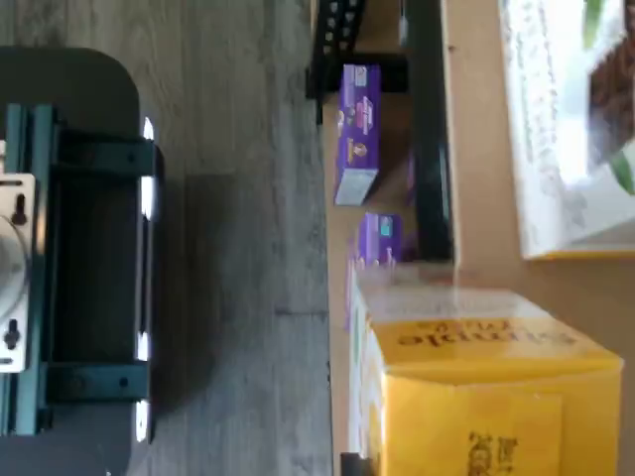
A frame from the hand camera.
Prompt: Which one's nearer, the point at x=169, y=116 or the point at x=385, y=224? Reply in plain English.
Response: The point at x=385, y=224 is closest.

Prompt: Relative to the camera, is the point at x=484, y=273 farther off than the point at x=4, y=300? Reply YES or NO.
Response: NO

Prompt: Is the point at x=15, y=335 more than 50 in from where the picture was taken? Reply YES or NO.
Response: NO

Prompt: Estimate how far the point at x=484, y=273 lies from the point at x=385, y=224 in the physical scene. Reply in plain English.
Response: Estimated: 18.6 in.

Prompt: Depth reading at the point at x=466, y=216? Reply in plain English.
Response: The point at x=466, y=216 sits about 11.1 in away.

